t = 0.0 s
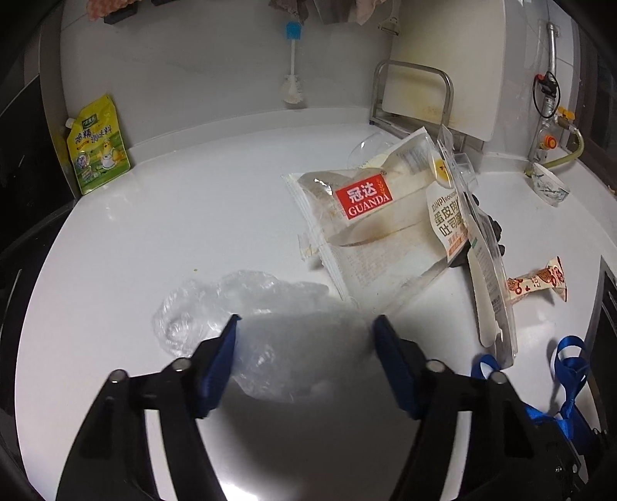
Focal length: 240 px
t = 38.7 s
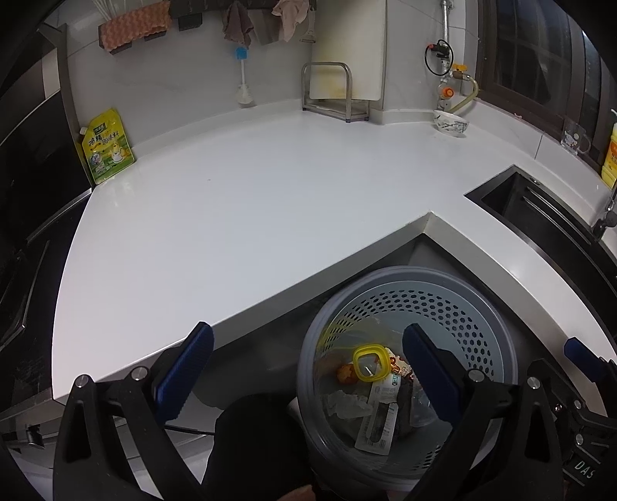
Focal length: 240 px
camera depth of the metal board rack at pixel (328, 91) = 543 mm.
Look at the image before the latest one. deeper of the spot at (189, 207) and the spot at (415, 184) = The spot at (189, 207).
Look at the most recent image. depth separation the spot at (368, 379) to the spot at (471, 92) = 110 mm.
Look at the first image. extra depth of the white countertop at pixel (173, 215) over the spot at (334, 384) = 109 mm.
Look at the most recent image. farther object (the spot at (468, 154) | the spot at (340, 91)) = The spot at (340, 91).
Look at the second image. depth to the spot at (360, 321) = 331 mm.
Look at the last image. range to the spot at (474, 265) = 235 mm.
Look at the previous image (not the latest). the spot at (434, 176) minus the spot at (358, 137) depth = -257 mm.
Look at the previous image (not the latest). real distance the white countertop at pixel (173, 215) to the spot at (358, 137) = 357 mm.
